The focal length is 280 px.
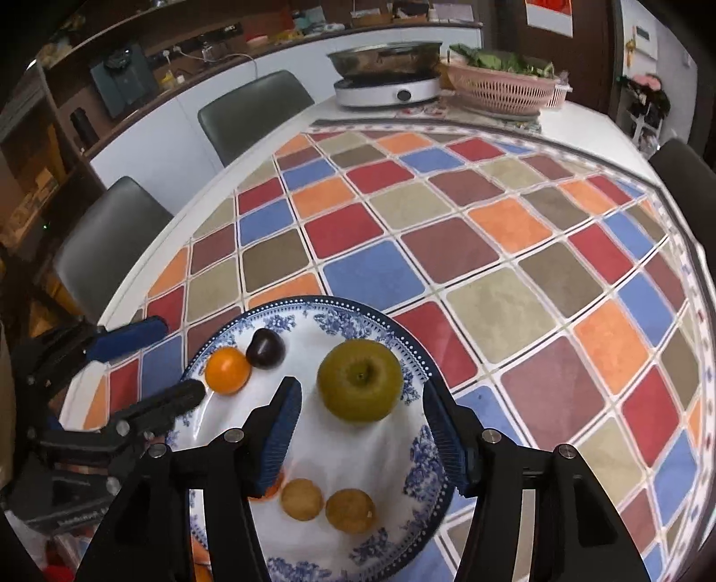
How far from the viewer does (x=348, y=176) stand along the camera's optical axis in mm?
325

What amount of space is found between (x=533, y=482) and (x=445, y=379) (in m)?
0.111

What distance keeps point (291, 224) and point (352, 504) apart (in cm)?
27.2

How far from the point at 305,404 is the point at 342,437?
0.112 feet

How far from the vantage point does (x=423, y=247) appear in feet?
0.774

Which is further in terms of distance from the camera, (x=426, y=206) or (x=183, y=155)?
(x=183, y=155)

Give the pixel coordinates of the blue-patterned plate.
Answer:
(313, 304)

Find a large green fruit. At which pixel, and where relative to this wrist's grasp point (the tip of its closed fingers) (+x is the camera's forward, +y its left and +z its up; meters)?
(360,380), offset (0.008, 0.002, 0.000)

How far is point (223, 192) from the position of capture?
1.270 ft

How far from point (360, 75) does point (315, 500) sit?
2.220ft

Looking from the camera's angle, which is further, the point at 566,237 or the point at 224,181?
the point at 224,181

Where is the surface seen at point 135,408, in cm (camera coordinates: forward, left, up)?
(8.4, 10.0, -4.4)

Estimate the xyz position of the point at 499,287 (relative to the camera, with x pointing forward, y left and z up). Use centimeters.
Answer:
(20.0, -10.9, 1.7)

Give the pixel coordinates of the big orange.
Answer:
(274, 489)

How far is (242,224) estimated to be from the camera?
0.316m

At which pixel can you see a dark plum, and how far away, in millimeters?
(266, 349), 183 millimeters

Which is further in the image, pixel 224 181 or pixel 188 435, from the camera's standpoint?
pixel 224 181

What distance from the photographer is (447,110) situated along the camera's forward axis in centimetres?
43.4

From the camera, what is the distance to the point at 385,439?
6.03 inches

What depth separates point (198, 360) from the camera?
0.200 metres

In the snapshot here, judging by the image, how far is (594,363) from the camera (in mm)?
149
